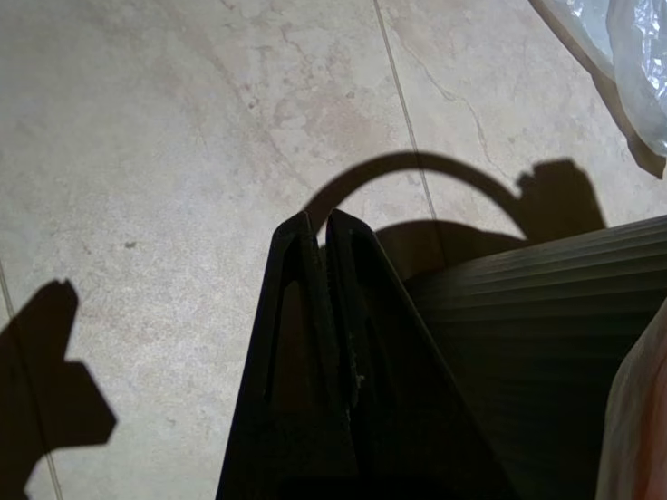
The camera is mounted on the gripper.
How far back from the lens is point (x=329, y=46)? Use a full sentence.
The camera sees point (x=329, y=46) at a depth of 43.4 centimeters.

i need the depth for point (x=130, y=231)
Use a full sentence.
Seen from the camera, point (x=130, y=231) lies at a depth of 35.2 centimeters.

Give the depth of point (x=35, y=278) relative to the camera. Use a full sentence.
In camera coordinates, point (x=35, y=278) has a depth of 32.3 centimeters.

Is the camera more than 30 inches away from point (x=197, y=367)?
no

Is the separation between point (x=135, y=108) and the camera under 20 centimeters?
no

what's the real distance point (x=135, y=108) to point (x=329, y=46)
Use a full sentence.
In the real scene, point (x=135, y=108) and point (x=329, y=46) are separated by 15.2 centimeters, point to point.

